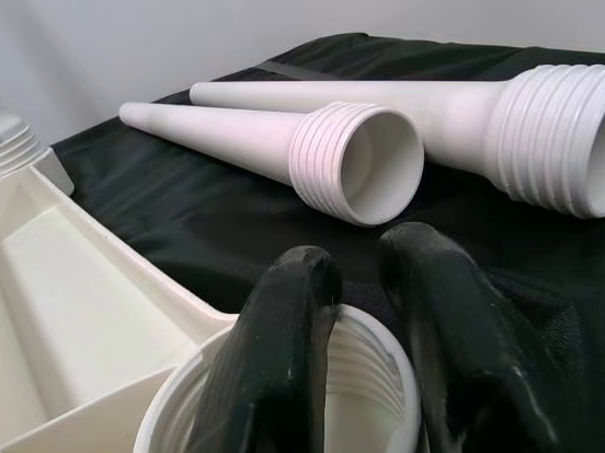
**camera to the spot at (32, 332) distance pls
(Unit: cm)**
23.0

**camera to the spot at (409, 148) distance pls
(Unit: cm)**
18.4

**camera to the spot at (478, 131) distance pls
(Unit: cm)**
16.7

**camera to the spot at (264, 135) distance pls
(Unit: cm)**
22.9

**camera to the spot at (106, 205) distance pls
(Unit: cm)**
31.5

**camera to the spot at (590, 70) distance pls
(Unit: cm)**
13.8

